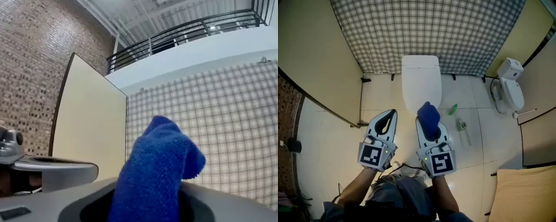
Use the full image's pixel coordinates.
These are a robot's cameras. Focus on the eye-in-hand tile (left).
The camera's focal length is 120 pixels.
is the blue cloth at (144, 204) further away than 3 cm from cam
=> yes
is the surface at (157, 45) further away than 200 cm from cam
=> yes
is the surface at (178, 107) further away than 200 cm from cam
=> no
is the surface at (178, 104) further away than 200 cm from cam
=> no
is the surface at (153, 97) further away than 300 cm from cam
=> no
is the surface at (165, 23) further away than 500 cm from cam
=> no
